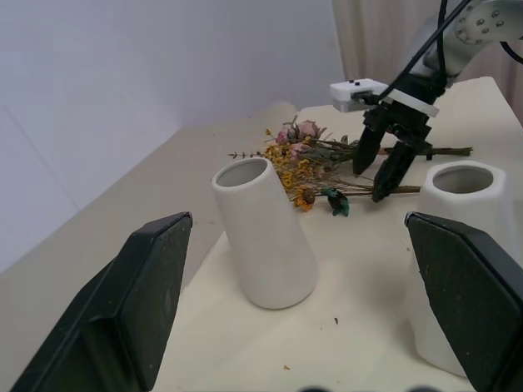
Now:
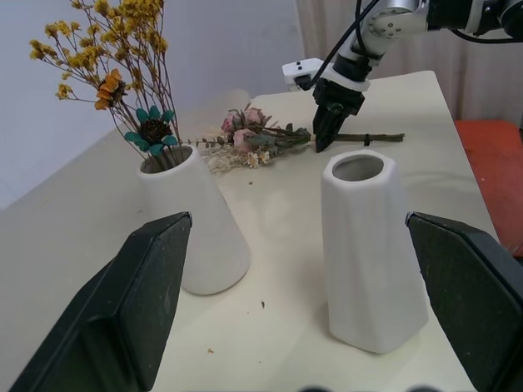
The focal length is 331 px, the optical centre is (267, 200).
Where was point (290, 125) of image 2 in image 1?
[345, 137]
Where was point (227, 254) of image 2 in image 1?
[298, 268]
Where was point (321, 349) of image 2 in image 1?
[407, 370]
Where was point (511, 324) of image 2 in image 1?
on the gripper
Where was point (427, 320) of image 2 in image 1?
hidden
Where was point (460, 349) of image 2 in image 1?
on the gripper
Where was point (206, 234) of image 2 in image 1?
[278, 247]
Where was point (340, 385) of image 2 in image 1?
out of view
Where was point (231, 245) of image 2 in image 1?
[302, 259]
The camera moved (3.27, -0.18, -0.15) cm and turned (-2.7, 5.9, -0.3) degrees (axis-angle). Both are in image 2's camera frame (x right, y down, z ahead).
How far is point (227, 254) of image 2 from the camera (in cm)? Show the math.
In image 1: (298, 268)
Lens distortion: small
With the camera's turn undone = (298, 268) rotated by (2.7, -5.9, 0.3) degrees = (263, 252)
Parallax in x = 263 - 227 = 36 px
Pixels from centre = 263 - 267 = -4 px
Depth = (focal length × move right - pixels from centre × move ahead) / parallax = (331 × 3.27 - (-4) × (-0.15)) / 36 = (1082.37 - 0.6) / 36 = 1081.77 / 36 = 30.0 cm
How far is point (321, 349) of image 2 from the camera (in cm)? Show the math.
In image 1: (407, 370)
Lens distortion: small
With the camera's turn undone = (407, 370) rotated by (2.7, -5.9, 0.3) degrees = (365, 346)
Parallax in x = 365 - 321 = 44 px
Pixels from centre = 365 - 267 = 98 px
Depth = (focal length × move right - pixels from centre × move ahead) / parallax = (331 × 3.27 - 98 × (-0.15)) / 44 = (1082.37 - (-14.7)) / 44 = 1097.07 / 44 = 24.9 cm
